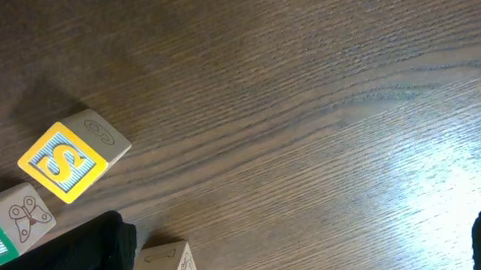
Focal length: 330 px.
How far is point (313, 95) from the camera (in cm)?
18.9
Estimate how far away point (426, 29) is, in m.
0.19
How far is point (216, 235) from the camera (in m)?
0.20
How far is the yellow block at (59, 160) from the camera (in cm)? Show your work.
Actual span ≈ 3.1 cm
Endpoints: (38, 141), (88, 186)
Span in pixels = √((88 - 38)² + (186 - 141)²) = 67 px
Depth = focal length × actual span / span in pixels = 330 × 3.1 / 67 = 15.3 cm
